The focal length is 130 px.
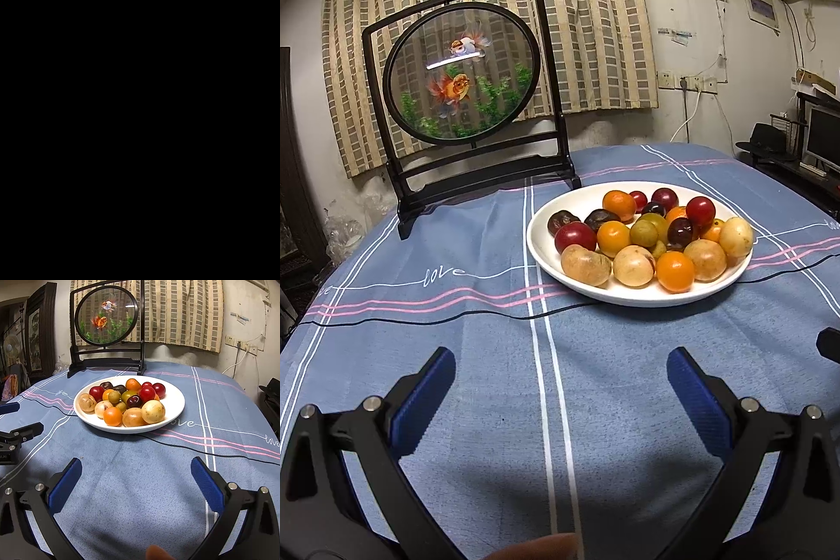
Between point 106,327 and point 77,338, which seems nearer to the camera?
point 106,327

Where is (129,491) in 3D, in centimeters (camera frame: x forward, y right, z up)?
(14.8, -1.2, -8.9)

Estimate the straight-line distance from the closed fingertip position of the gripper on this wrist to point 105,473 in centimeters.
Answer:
7.0

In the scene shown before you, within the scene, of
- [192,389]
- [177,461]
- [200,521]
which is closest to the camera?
[200,521]

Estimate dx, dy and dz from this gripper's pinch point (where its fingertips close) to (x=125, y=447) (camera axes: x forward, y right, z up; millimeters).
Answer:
(82, -21, -7)

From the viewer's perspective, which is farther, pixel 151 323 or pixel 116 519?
pixel 151 323

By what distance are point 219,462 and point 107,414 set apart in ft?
0.68

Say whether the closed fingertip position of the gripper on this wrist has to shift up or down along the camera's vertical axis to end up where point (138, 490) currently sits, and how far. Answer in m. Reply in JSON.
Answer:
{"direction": "down", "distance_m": 0.052}

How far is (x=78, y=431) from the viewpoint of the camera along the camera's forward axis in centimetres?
24.2

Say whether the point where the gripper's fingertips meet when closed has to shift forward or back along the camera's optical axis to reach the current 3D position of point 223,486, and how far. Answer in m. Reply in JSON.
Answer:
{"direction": "back", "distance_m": 0.066}

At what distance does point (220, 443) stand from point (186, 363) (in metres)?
1.01

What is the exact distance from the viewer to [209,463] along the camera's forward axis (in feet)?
0.58

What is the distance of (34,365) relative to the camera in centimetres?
128.1

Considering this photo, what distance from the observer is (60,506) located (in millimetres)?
59

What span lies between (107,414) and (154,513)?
177 millimetres

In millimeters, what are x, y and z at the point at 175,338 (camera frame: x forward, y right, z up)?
(871, 284, 634)

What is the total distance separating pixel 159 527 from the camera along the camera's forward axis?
109mm

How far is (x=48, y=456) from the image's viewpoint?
189mm

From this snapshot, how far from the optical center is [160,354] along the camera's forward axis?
105.9cm

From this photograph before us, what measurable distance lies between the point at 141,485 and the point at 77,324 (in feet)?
2.23

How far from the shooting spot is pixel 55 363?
1.36 m

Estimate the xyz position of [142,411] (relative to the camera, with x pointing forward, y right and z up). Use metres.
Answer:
(0.211, 0.004, 0.014)

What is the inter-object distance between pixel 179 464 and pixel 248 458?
135mm

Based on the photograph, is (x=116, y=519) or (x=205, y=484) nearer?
(x=205, y=484)

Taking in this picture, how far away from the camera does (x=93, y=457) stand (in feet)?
0.63

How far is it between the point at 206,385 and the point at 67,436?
1.449 feet

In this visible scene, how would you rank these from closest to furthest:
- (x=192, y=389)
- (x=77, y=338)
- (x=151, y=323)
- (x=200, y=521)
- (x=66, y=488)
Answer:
(x=66, y=488), (x=200, y=521), (x=192, y=389), (x=151, y=323), (x=77, y=338)
